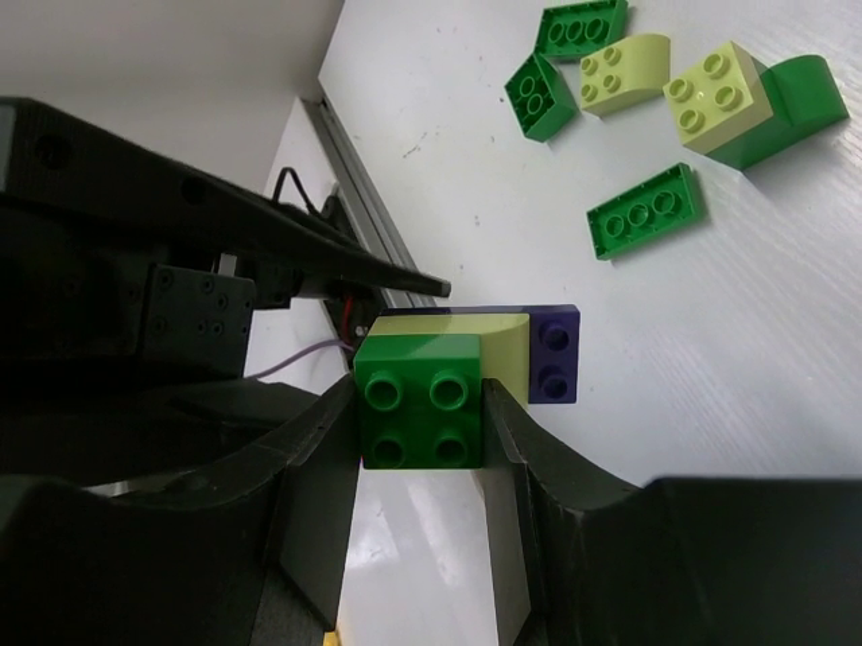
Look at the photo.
Input: Which is further into the scene, the dark green lego at x=418, y=380 or the pale yellow-green studded plastic brick at x=626, y=73? Answer in a sentence.
Output: Comparing the dark green lego at x=418, y=380 with the pale yellow-green studded plastic brick at x=626, y=73, the object at greater depth is the pale yellow-green studded plastic brick.
Input: Test: the pale yellow-green studded plastic brick at x=626, y=73 width greater than 0.6 inches? Return a boolean.
Output: true
Input: If you measured straight from the dark green lego at x=418, y=380 to the pale yellow-green studded plastic brick at x=626, y=73 with a ruler, what would you get? A rough figure will do. Answer in a sentence.
Output: The real-world distance between the dark green lego at x=418, y=380 and the pale yellow-green studded plastic brick at x=626, y=73 is approximately 10 inches.
